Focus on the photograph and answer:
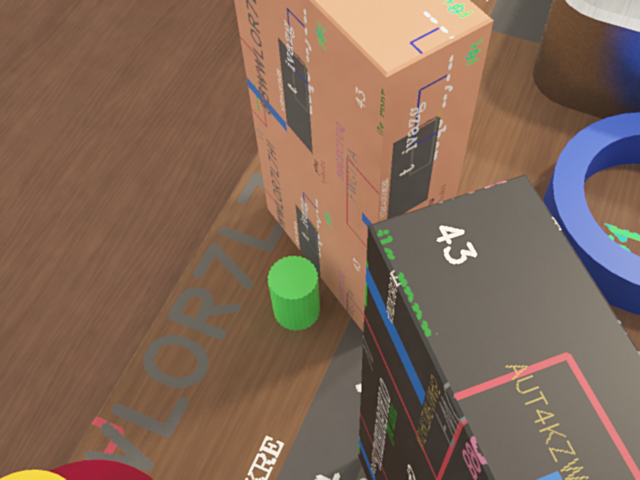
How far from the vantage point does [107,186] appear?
4.223 feet

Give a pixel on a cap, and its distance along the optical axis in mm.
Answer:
(294, 292), 322 mm

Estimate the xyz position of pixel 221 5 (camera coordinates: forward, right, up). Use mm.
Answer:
(1521, -200, 477)

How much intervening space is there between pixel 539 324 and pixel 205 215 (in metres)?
1.127

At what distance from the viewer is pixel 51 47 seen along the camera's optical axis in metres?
1.472

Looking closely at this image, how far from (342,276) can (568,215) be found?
0.362ft

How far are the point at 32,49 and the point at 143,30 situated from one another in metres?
0.219

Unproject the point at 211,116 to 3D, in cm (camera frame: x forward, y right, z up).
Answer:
(136.4, -19.8, 22.5)

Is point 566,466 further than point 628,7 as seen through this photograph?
No

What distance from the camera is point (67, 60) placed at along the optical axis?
1451mm

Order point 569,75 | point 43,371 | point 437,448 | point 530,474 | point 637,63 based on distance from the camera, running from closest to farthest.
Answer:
point 530,474 < point 437,448 < point 637,63 < point 569,75 < point 43,371

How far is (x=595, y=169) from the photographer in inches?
15.09

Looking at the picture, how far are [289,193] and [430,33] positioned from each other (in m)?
0.140

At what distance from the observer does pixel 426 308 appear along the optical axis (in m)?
0.151

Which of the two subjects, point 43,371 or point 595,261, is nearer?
point 595,261

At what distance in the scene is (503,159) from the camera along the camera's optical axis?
0.395 m

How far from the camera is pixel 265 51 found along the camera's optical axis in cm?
26.8

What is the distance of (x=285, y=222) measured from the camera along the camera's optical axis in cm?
36.5
